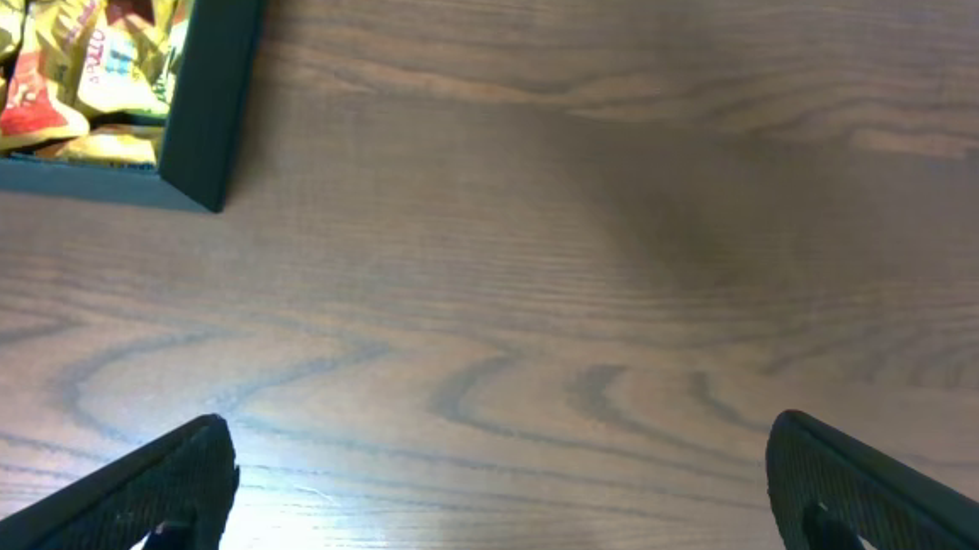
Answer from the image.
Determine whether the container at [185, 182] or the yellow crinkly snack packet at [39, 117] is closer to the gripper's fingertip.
container
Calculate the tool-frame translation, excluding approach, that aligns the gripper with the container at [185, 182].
left 18.0 cm, down 2.3 cm
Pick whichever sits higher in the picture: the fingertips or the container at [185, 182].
the container at [185, 182]
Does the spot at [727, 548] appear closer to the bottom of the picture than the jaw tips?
yes
